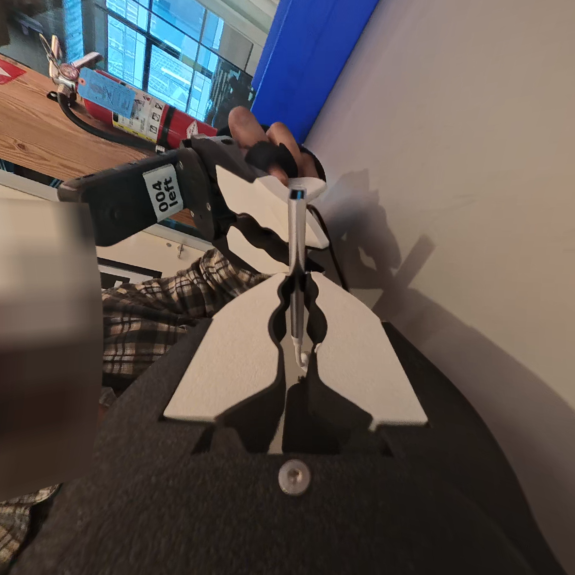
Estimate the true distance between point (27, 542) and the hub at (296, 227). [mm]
395 millimetres
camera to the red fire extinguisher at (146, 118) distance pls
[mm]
681 millimetres
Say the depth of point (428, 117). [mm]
209 millimetres
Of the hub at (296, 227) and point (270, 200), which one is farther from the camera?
point (270, 200)
